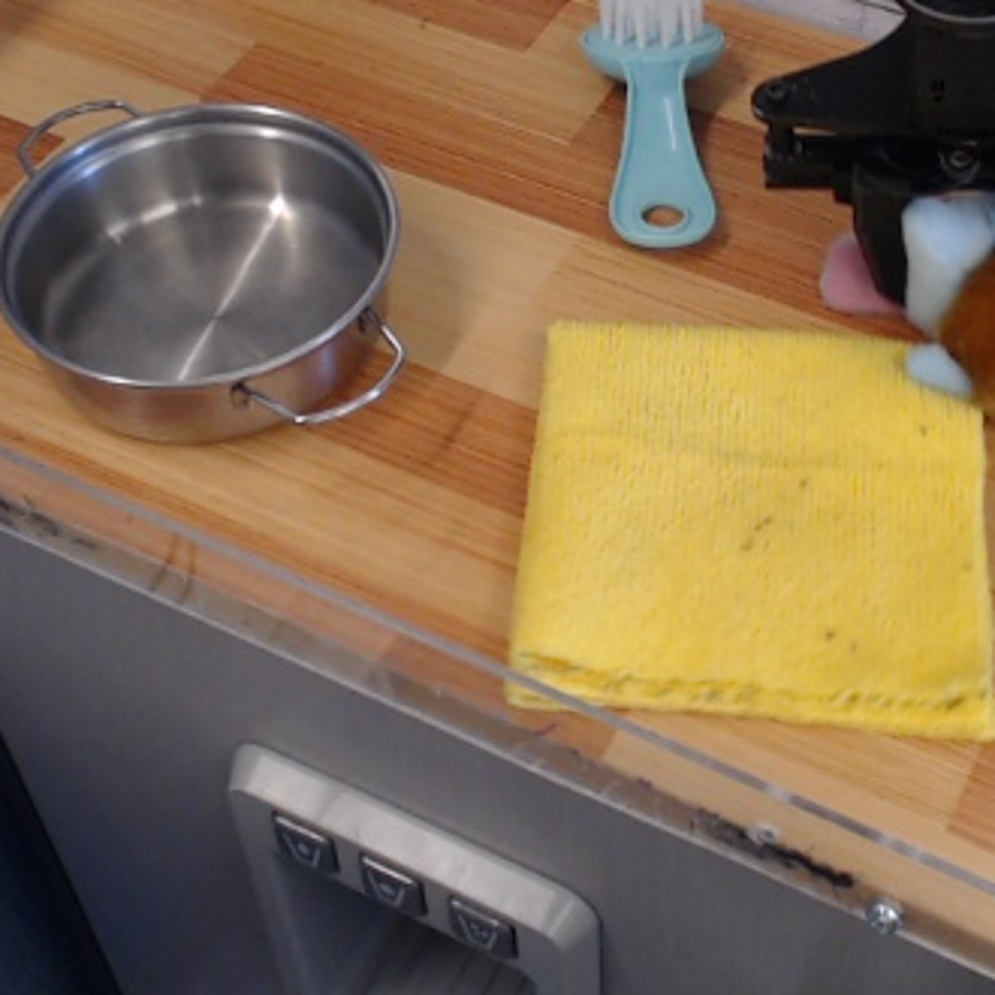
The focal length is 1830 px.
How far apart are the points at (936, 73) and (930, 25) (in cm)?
2.2
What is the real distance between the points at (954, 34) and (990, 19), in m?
0.02
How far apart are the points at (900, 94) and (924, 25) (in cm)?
3.7
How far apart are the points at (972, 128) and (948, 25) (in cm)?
4.2
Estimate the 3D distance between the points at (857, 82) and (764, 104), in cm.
2.2
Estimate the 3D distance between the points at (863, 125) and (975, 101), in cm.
2.7
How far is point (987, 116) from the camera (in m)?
0.41
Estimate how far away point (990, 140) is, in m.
0.41
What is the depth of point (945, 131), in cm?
41.6
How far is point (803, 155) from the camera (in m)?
0.44
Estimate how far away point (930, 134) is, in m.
0.42
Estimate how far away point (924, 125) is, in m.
0.41
